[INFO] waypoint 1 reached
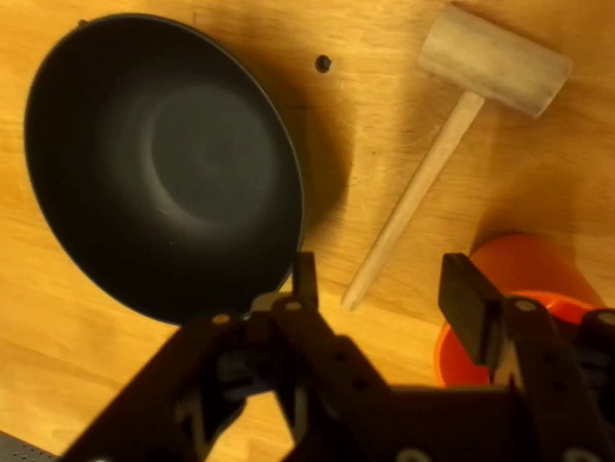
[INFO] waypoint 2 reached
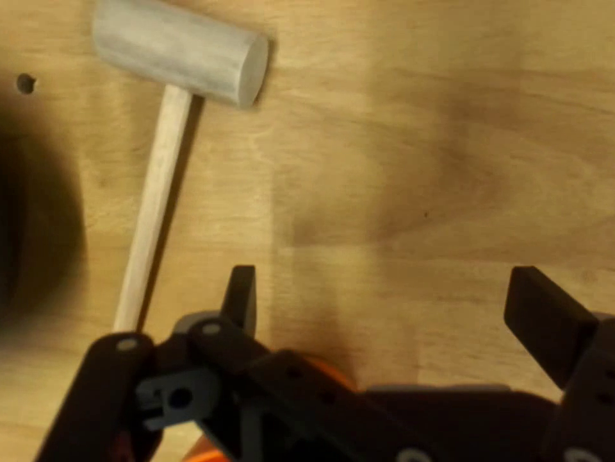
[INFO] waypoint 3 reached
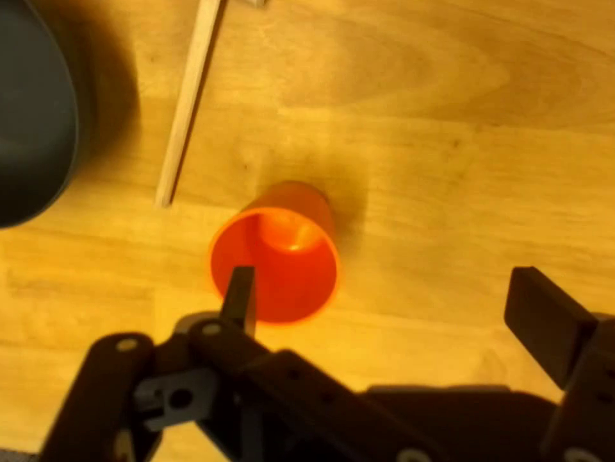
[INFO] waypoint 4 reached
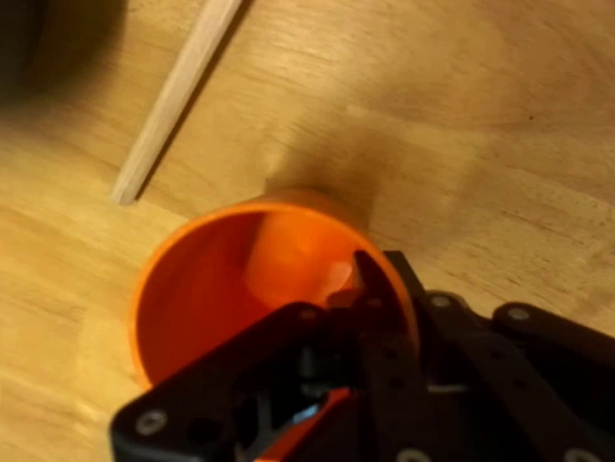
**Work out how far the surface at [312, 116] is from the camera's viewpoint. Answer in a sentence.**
The surface at [312, 116] sits 0.190 meters from the camera.

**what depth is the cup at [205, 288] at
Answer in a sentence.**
The cup at [205, 288] lies at roughly 0.187 meters from the camera.

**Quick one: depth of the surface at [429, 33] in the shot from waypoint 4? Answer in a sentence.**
Measured from the camera, the surface at [429, 33] in the shot from waypoint 4 is 0.170 meters away.

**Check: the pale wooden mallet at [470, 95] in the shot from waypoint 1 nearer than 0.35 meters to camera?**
Yep.

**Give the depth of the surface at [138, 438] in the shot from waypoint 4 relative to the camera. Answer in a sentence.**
The distance between the lens and the surface at [138, 438] in the shot from waypoint 4 is 0.079 meters.

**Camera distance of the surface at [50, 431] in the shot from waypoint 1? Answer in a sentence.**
The surface at [50, 431] in the shot from waypoint 1 lies at roughly 0.499 meters from the camera.

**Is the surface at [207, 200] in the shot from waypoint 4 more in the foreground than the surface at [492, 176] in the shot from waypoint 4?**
Nope.

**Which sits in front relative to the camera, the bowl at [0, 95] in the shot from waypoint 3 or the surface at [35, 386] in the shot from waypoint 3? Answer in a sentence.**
In the comparison between the bowl at [0, 95] in the shot from waypoint 3 and the surface at [35, 386] in the shot from waypoint 3, the closer to the camera is the bowl at [0, 95] in the shot from waypoint 3.

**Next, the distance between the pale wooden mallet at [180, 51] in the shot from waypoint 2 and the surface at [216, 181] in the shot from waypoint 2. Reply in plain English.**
Straight-line distance, the pale wooden mallet at [180, 51] in the shot from waypoint 2 to the surface at [216, 181] in the shot from waypoint 2: 0.058 meters.

